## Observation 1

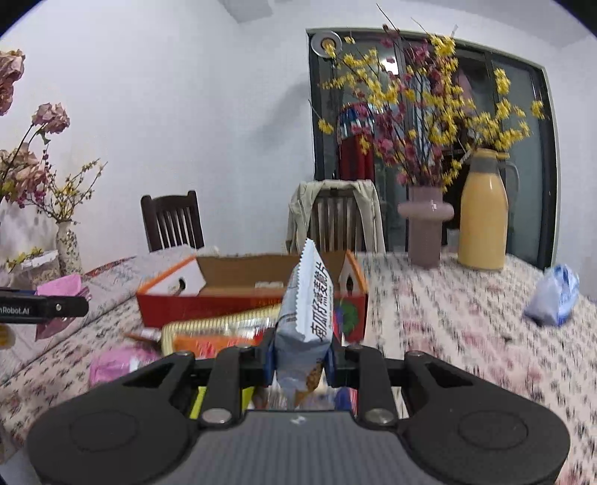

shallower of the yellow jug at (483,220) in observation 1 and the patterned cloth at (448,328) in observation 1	the patterned cloth
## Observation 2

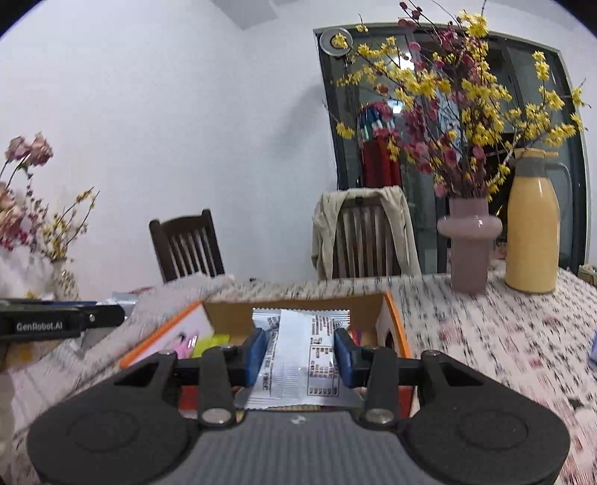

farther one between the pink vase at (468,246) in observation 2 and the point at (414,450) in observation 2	the pink vase at (468,246) in observation 2
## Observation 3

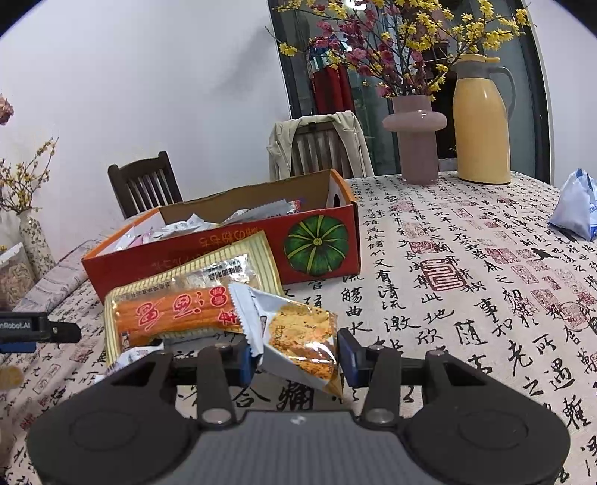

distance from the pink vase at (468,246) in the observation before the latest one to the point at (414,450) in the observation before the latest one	0.566 meters
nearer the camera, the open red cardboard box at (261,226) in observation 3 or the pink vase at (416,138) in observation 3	the open red cardboard box
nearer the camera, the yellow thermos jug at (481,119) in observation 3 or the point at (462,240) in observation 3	the point at (462,240) in observation 3
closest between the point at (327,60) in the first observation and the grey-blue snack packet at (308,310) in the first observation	the grey-blue snack packet at (308,310) in the first observation
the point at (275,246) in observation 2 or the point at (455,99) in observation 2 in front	the point at (455,99) in observation 2
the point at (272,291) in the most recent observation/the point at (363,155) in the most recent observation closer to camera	the point at (272,291) in the most recent observation
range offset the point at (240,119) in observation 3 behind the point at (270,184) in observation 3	1.279 meters
